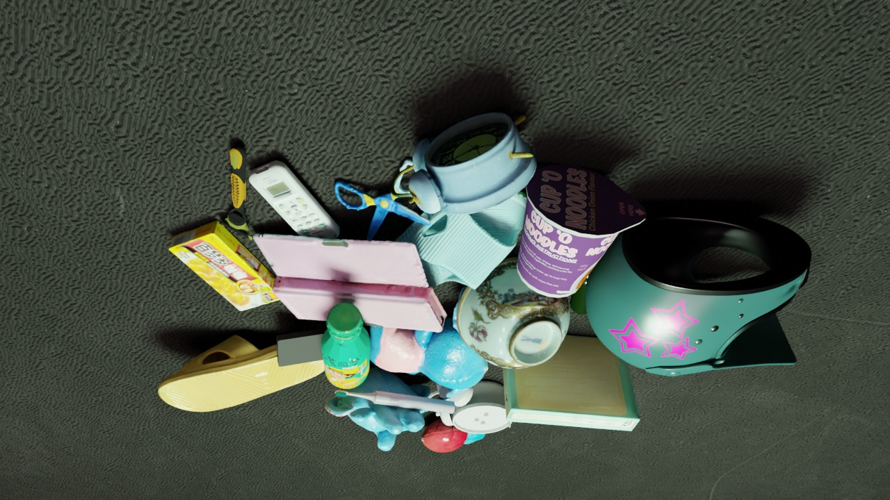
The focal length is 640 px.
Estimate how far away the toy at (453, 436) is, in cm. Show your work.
Edge pixels: (430, 422), (481, 439)
Physical size ≈ 10.2 cm
Size in the image = sqrt((481 - 430)^2 + (439 - 422)^2) = 54 px
Depth = focal length * physical size / size in the image = 640 * 10.2 / 54 = 120.9 cm
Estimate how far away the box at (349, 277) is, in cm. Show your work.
Edge pixels: (253, 236), (441, 328)
Physical size ≈ 27.8 cm
Size in the image = sqrt((441 - 253)^2 + (328 - 236)^2) = 209 px
Depth = focal length * physical size / size in the image = 640 * 27.8 / 209 = 85.1 cm
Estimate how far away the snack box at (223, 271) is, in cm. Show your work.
Edge pixels: (186, 231), (270, 303)
Physical size ≈ 15.2 cm
Size in the image = sqrt((270 - 186)^2 + (303 - 231)^2) = 111 px
Depth = focal length * physical size / size in the image = 640 * 15.2 / 111 = 87.6 cm
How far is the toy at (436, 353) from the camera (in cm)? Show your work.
Edge pixels: (370, 327), (483, 377)
Physical size ≈ 18.5 cm
Size in the image = sqrt((483 - 370)^2 + (377 - 327)^2) = 124 px
Depth = focal length * physical size / size in the image = 640 * 18.5 / 124 = 95.5 cm
